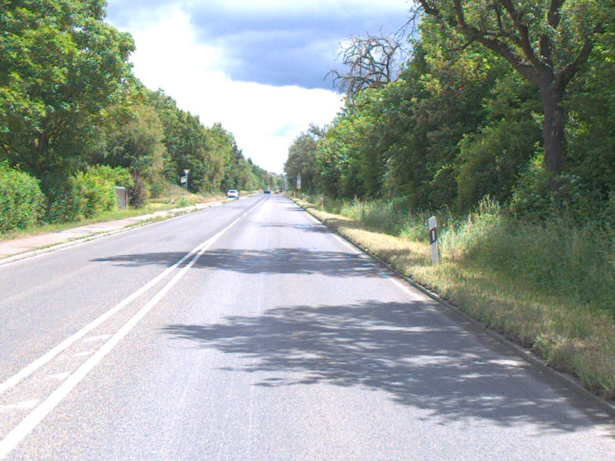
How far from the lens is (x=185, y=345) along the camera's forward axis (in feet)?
32.7

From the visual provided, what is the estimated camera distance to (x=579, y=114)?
79.1 feet

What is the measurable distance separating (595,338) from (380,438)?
11.6 feet

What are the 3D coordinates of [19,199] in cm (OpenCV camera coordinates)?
(-1106, -114, 3735)

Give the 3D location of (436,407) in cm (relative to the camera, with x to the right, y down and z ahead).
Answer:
(94, 124, 724)

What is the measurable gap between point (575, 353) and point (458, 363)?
1131mm

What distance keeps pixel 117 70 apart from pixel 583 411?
38.2 meters

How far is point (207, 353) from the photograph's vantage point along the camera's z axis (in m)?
9.59

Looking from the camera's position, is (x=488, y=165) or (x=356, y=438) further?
(x=488, y=165)

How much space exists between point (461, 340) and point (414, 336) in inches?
22.6

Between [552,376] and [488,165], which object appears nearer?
[552,376]

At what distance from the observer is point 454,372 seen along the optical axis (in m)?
8.65

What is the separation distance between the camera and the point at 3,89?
29.0 m

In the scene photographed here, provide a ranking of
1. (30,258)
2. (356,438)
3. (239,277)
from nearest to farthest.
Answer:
(356,438)
(239,277)
(30,258)

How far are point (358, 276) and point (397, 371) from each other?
10088 millimetres

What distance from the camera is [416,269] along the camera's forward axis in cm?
1743

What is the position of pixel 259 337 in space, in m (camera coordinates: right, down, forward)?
(-0.52, 1.10, 10.53)

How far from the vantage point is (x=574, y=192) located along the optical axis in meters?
19.8

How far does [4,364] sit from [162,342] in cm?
176

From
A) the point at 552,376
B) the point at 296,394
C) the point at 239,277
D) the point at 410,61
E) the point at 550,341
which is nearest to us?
the point at 296,394

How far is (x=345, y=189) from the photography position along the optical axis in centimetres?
7233

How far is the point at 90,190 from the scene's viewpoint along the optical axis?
51136mm
